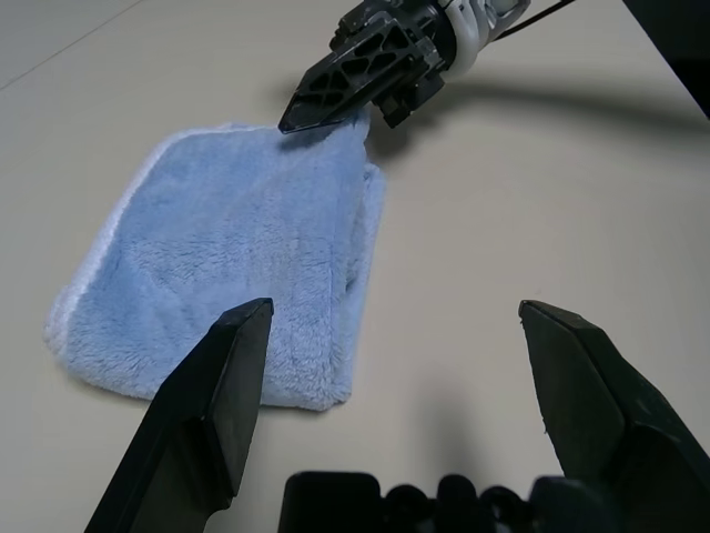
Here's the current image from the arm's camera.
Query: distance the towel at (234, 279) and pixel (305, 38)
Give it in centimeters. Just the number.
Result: 31.7
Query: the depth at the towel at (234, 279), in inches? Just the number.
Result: 8.3
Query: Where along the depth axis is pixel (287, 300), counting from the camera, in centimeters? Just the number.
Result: 19.7
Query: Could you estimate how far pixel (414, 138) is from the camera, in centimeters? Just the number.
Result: 31.3
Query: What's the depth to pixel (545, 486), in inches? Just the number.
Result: 2.6
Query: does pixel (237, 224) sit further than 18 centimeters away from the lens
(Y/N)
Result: Y
